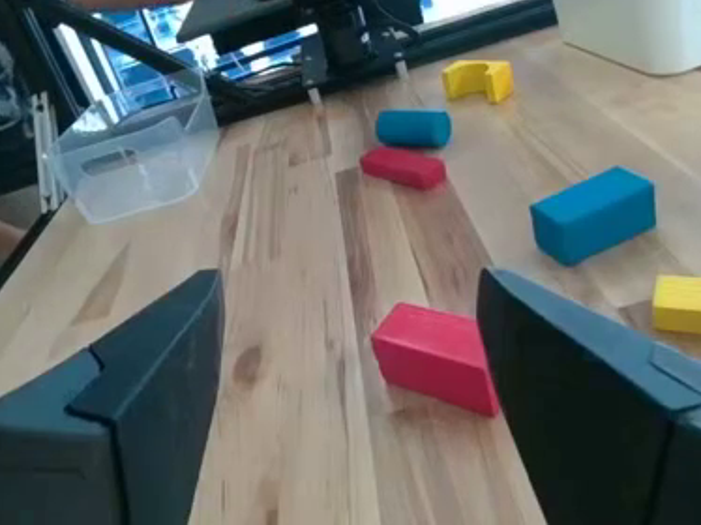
Q: From the wrist camera's view, on which side of the gripper, right or left, could another object sit while sharing the blue bar block at pixel 585,218's side?
A: Right.
Q: Taking image rows numbered from the bottom, is the row of the red block at pixel 428,347 minus the row of the blue bar block at pixel 585,218 negative or positive?
A: Negative.
Q: Suppose the blue bar block at pixel 585,218 is slid to the left in the camera's view while the gripper stays still. Relative to the gripper, is the blue bar block at pixel 585,218 moving away from it or toward it?
A: Toward it.
